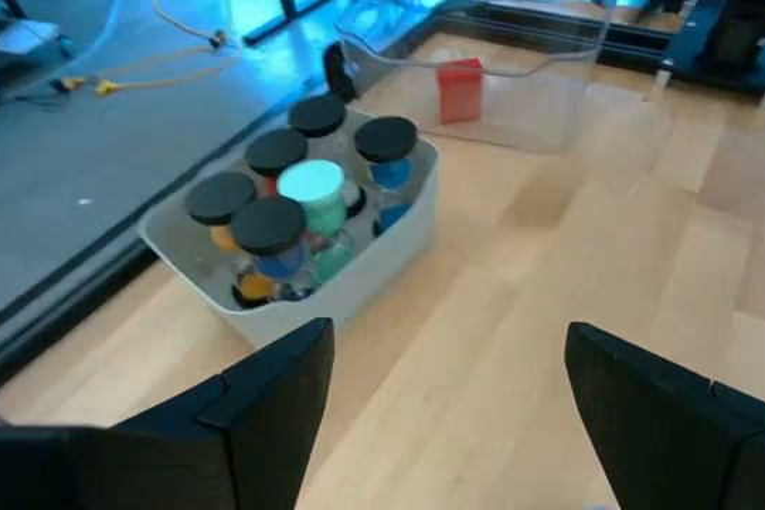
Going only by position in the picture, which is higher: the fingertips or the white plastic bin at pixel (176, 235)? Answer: the white plastic bin at pixel (176, 235)
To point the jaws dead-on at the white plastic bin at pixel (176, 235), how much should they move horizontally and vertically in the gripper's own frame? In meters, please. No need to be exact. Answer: left by 0.18 m, down by 0.05 m
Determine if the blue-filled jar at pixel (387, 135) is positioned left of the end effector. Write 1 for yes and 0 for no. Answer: 1
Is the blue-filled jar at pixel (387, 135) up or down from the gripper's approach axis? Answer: up
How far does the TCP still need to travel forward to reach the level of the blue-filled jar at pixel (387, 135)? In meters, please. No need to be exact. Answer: 0.25 m
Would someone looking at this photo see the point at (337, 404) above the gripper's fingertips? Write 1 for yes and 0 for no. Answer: 0
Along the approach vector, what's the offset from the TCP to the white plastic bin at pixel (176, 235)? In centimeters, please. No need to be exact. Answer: 23 cm
